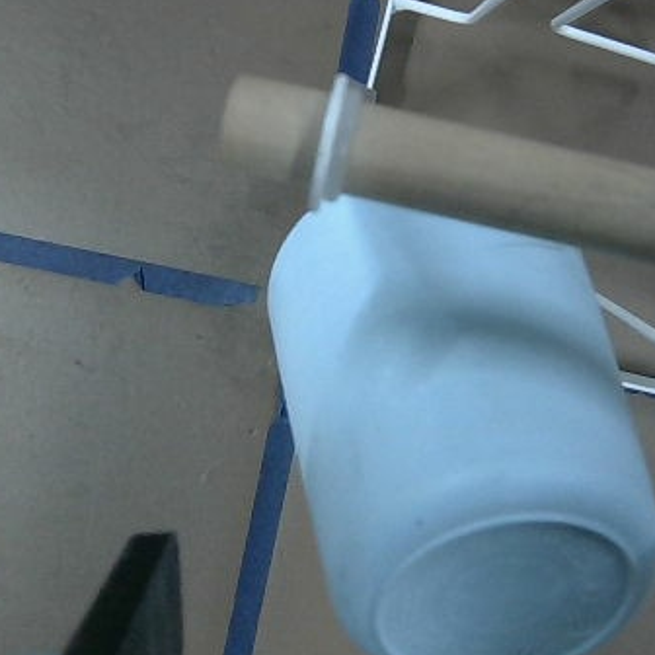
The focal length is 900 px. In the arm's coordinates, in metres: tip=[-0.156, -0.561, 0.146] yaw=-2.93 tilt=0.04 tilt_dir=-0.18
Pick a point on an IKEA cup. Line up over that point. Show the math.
IKEA cup: at (486, 517)
Spot straight below the gripper: (452, 557)
Gap right in the image ≈ 0.005 m
Gap up in the image ≈ 0.015 m
Image right, in the arm's axes = (cos(yaw), sin(yaw)) = (cos(-2.93), sin(-2.93)) = (-0.978, -0.210)
Image up, in the arm's axes = (-sin(yaw), cos(yaw)) = (0.210, -0.978)
Move = gap right × image right + gap up × image up = 0.005 × (-0.978, -0.210) + 0.015 × (0.210, -0.978) = (-0.002, -0.016) m
New position = tip + move = (-0.156, -0.561) + (-0.002, -0.016) = (-0.158, -0.577) m
Length of the move = √((-0.002)² + (-0.016)²) = 0.016 m
Lined up before moving (within 0.02 m)? 0.016 < 0.02, so yes
